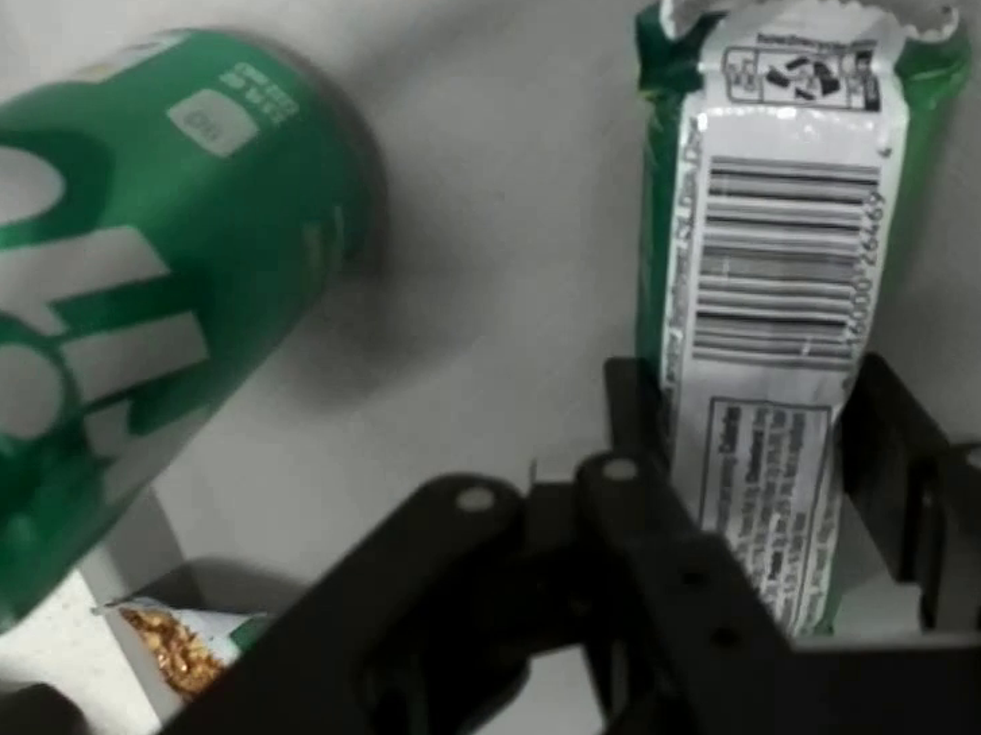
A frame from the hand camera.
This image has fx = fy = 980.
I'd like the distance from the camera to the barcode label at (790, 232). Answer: 14.2 cm
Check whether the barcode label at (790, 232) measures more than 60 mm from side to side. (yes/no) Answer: no
